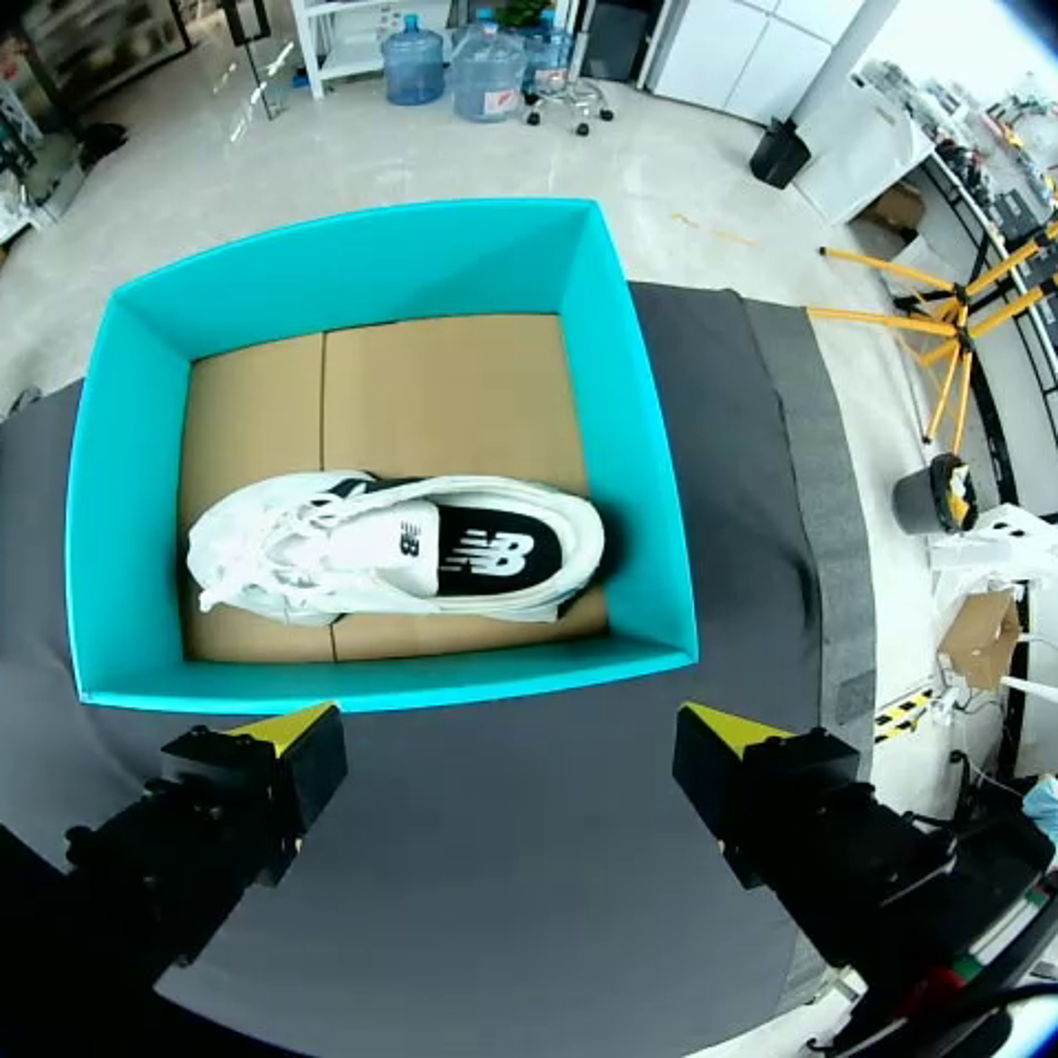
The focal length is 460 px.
- Which vertical edge of the frame is the closest one to the shoe, left or right?
- Left
- Knock the black insole into the shoe: which way does the shoe go on camera, right or left?
- Left
